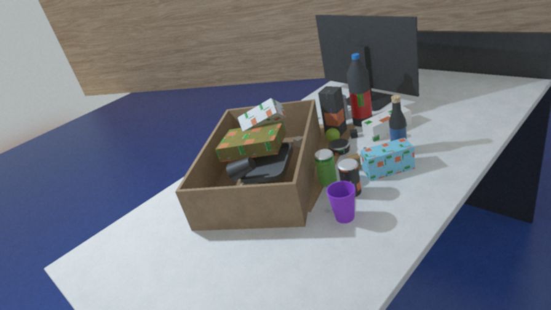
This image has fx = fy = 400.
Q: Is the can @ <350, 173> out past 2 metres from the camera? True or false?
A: false
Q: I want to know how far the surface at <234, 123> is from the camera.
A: approx. 1.79 metres
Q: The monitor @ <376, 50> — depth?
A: approx. 1.75 metres
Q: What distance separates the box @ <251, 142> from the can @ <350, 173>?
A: approx. 0.39 metres
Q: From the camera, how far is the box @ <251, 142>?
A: approx. 1.45 metres
